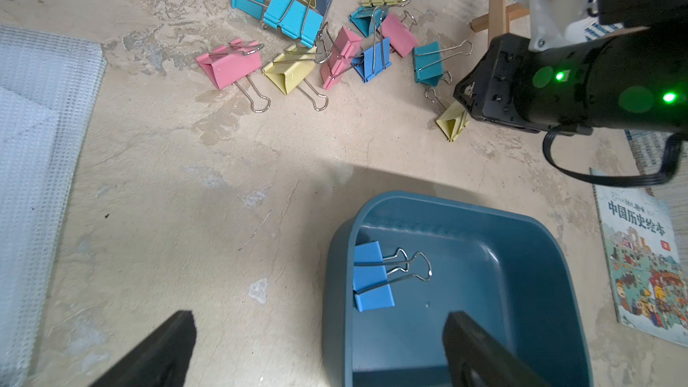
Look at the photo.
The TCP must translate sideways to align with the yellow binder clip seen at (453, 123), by 16.9 cm right.
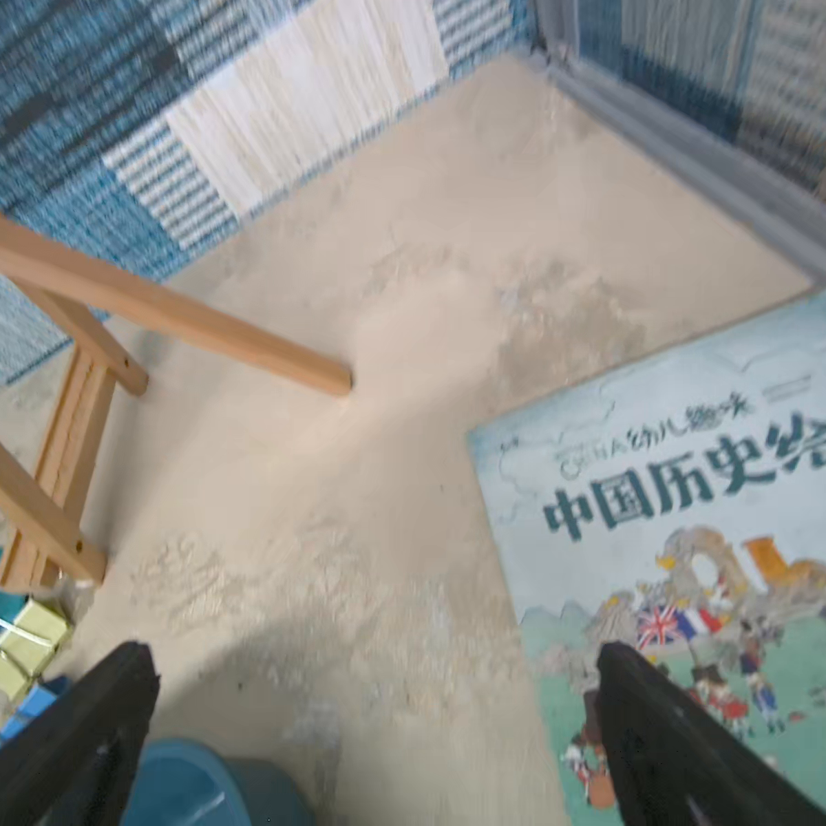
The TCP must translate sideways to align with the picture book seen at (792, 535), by 16.4 cm right.
